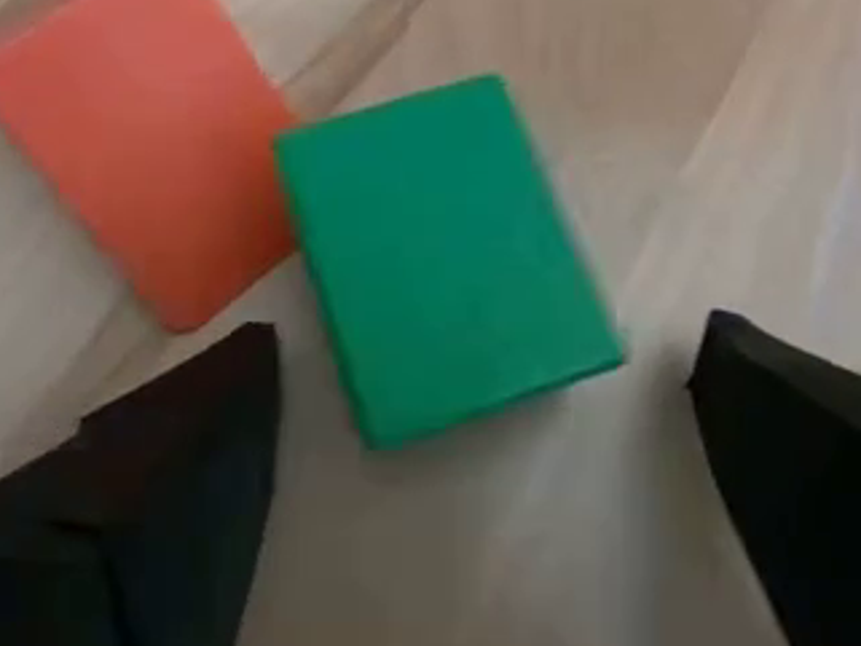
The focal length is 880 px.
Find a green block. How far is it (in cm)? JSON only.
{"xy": [460, 296], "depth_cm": 9.5}
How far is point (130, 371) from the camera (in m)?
0.112
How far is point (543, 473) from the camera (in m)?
0.108
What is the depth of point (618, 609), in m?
0.102
